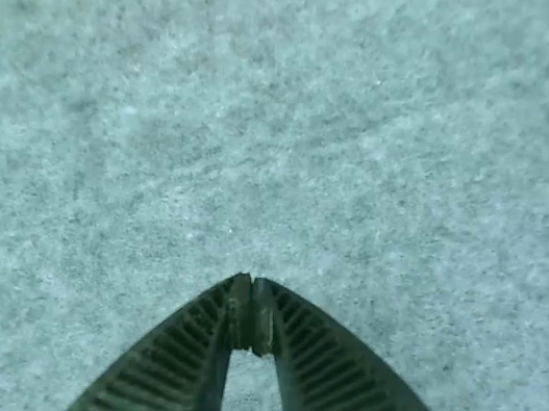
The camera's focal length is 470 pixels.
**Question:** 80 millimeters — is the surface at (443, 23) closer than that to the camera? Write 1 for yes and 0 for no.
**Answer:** 0

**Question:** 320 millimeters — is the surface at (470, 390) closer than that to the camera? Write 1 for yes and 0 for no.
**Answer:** 1

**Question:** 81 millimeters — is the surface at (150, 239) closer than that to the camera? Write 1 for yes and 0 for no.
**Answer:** 0

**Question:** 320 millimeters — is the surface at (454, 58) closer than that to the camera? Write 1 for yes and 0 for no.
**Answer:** 1

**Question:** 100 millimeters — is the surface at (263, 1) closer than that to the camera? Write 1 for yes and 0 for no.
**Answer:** 0

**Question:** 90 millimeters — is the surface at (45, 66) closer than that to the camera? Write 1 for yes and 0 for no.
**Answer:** 0

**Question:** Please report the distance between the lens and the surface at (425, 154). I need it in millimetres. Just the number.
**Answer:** 161

